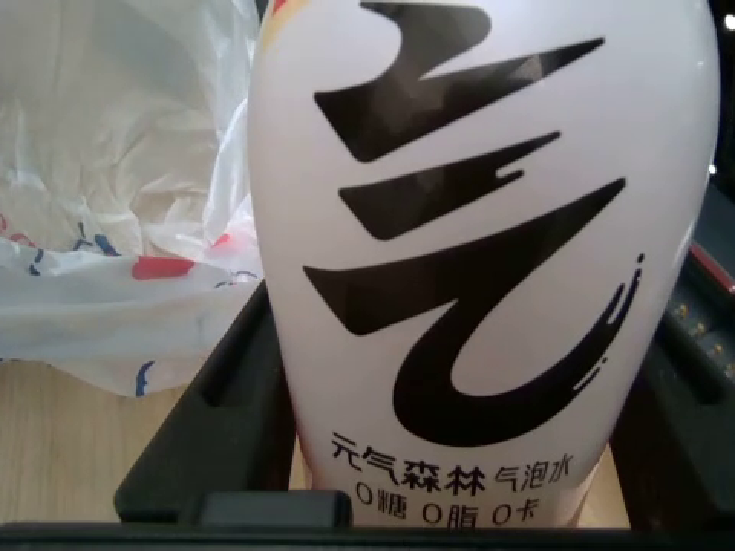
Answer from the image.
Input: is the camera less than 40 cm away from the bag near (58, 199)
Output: Yes
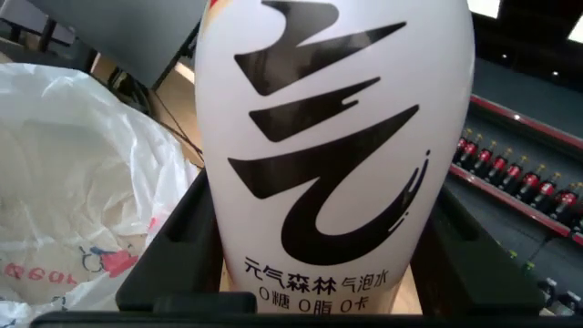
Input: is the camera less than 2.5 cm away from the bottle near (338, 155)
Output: No
